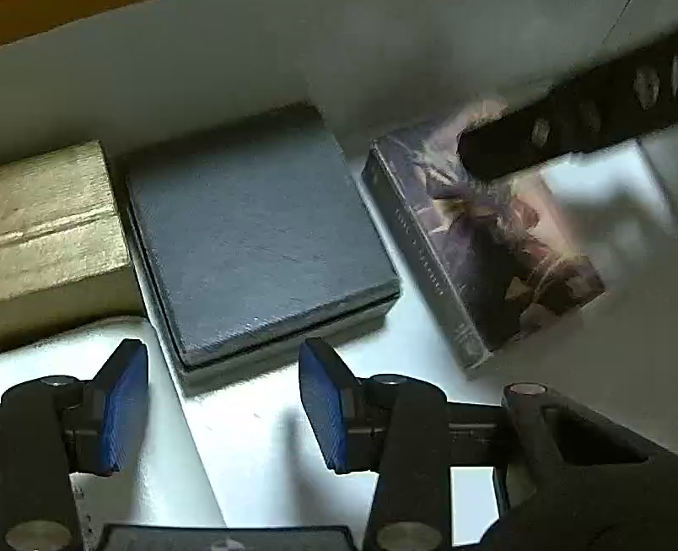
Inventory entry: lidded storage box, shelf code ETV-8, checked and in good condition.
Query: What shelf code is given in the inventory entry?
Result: ETV-8
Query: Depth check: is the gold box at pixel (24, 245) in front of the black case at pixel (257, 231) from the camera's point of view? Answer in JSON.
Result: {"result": true}
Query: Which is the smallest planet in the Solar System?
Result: Mercury
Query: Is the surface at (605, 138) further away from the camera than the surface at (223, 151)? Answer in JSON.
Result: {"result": false}
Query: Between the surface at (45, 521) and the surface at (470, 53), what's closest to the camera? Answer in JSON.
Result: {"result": "surface at (45, 521)"}
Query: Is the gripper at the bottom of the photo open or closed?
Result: It is open
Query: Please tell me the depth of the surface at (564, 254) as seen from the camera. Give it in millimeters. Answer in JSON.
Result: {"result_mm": 204}
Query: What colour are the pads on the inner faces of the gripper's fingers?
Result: Blue
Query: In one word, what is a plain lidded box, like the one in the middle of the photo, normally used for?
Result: Storage
